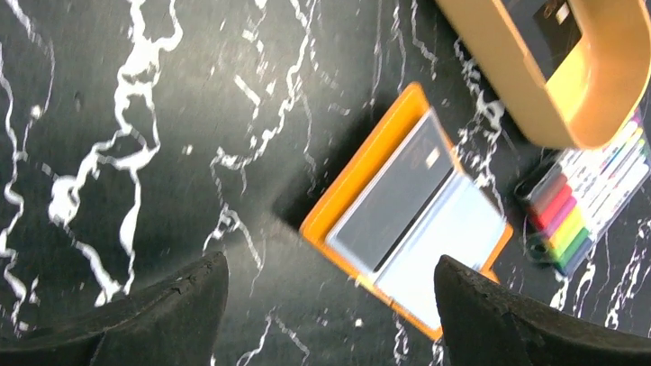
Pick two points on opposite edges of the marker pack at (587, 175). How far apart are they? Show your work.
Physical size ≈ 15.3 cm
Endpoints: (527, 252), (637, 113)
Size in pixels = √((637 − 527)² + (252 − 113)²) = 177 px
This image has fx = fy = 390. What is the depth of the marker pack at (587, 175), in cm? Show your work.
Distance = focal length × physical size / size in pixels = 390 × 15.3 / 177 = 33.7 cm
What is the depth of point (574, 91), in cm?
29.4
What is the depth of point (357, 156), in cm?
20.5
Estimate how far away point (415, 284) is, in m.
0.26
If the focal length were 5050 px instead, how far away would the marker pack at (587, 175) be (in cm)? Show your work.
Distance = focal length × physical size / size in pixels = 5050 × 15.3 / 177 = 436.5 cm
